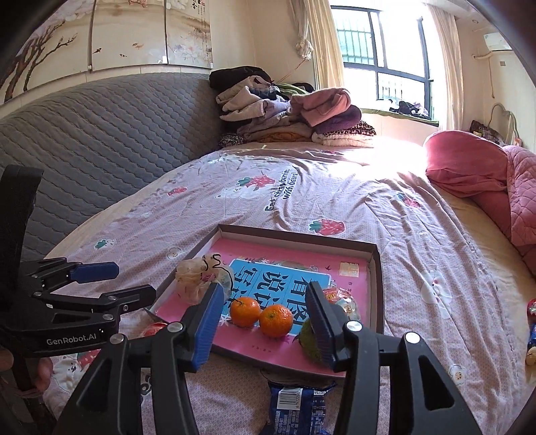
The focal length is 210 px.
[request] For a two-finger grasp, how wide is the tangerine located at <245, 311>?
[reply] ~1.5 inches
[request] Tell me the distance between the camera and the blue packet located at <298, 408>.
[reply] ~5.2 inches
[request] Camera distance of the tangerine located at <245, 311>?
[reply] ~9.2 inches
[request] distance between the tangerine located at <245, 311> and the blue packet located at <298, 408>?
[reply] ~5.1 inches
